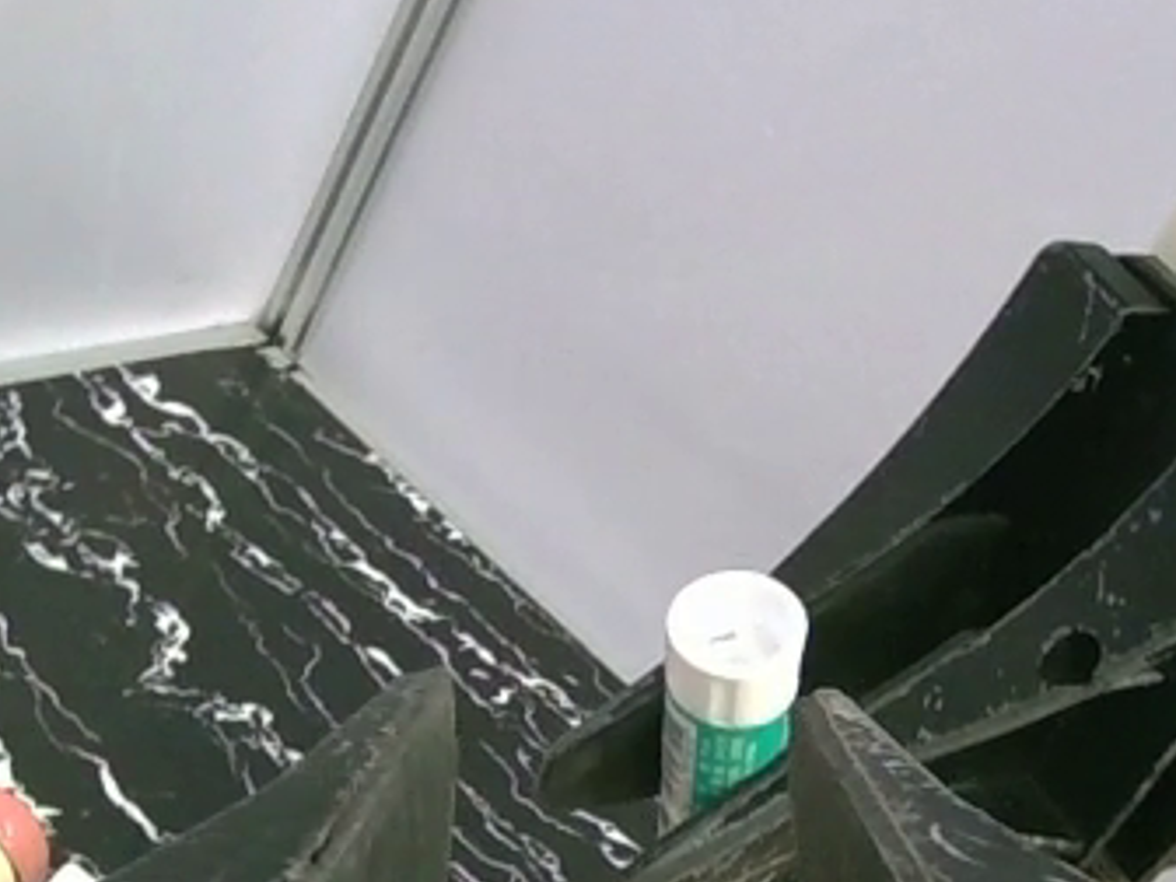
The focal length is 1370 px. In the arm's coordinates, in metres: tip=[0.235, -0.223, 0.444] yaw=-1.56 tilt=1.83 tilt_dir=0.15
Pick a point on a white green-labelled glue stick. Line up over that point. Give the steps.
White green-labelled glue stick: pixel (736, 624)
Spot straight below the gripper: below the picture
Offset right in the picture ~ 0.021 m
Offset up in the picture ~ 0.041 m
Picture right, in the arm's axes = (cos(yaw), sin(yaw)) = (cos(-1.56), sin(-1.56)) = (0.011, -1.000)
Picture up, in the arm's axes = (-sin(yaw), cos(yaw)) = (1.000, 0.011)
Move = offset right * picture right + offset up * picture up = 0.021 * (0.011, -1.000) + 0.041 * (1.000, 0.011) = (0.041, -0.021) m
Goal = tip + move = (0.235, -0.223) + (0.041, -0.021) = (0.276, -0.244) m
Distance to move = sqrt(0.041**2 + (-0.021)**2) = 0.046 m
Already lined up (within 0.02 m)? 0.046 >= 0.02, so no
